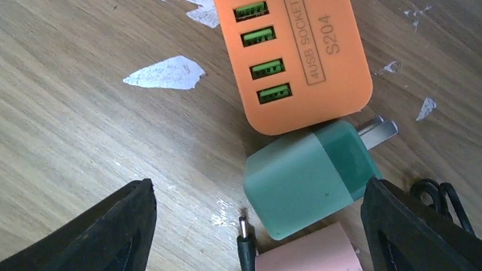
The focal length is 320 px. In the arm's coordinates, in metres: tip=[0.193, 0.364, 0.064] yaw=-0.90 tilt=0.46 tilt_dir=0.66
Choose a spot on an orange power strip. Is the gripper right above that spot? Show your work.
Orange power strip: at (285, 10)
Going straight down, the gripper lands at: (260, 185)
Error right in the image ≈ 0.010 m
Error up in the image ≈ 0.061 m
Image right, in the arm's axes = (cos(yaw), sin(yaw)) = (cos(-0.90), sin(-0.90)) = (0.622, -0.783)
Image up, in the arm's axes = (-sin(yaw), cos(yaw)) = (0.783, 0.622)
Move = error right × image right + error up × image up = 0.010 × (0.622, -0.783) + 0.061 × (0.783, 0.622) = (0.054, 0.030) m
New position = tip + move = (0.193, 0.364) + (0.054, 0.030) = (0.247, 0.394) m
Distance to move = √(0.054² + 0.030²) = 0.062 m
Lined up (within 0.02 m)? 0.062 ≥ 0.02, so no
